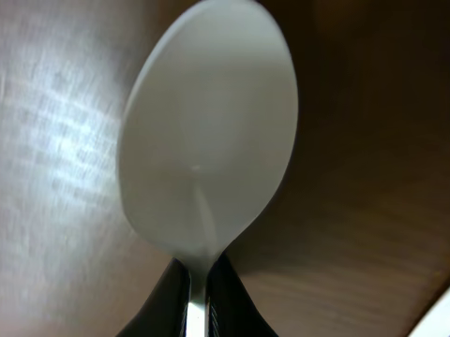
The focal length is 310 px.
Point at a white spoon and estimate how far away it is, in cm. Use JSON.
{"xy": [206, 139], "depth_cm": 7.1}
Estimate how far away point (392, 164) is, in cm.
7.7
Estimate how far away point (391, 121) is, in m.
0.071
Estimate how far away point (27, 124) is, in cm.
7.2
